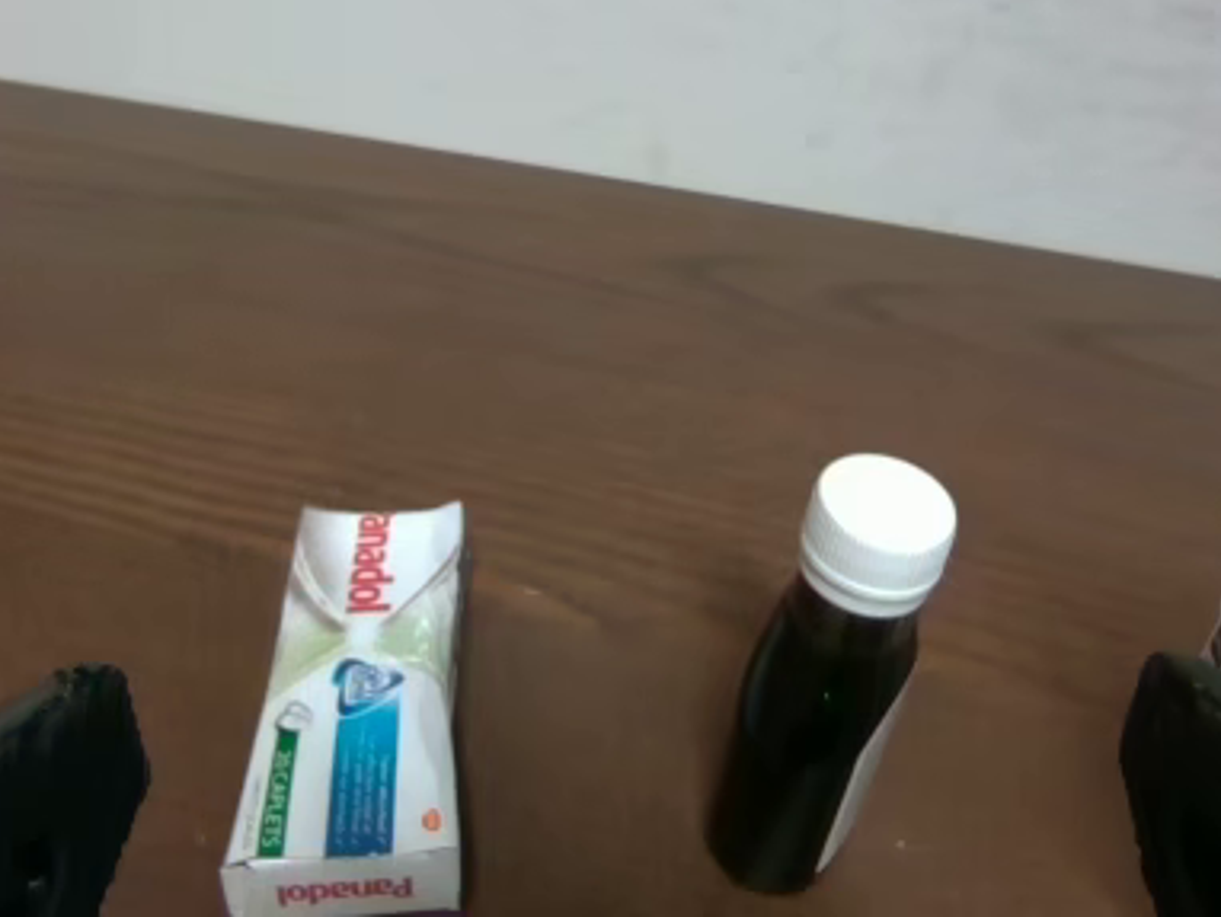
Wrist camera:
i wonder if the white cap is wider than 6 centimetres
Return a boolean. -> False
